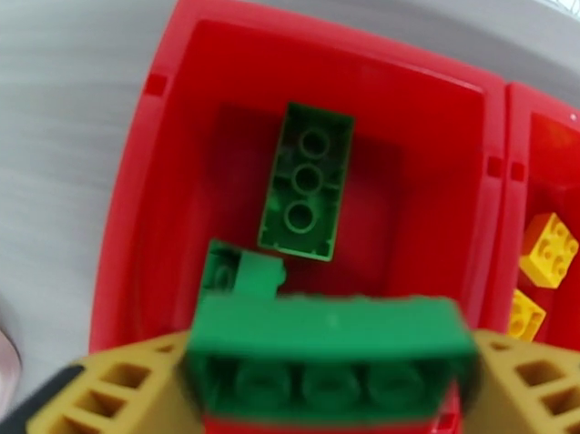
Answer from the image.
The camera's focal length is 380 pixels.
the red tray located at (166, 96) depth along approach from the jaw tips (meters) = 0.044
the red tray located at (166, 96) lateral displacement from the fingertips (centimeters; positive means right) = -4.8
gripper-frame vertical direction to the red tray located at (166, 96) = up
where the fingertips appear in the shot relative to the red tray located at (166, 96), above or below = below
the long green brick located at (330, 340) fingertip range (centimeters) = 2.2
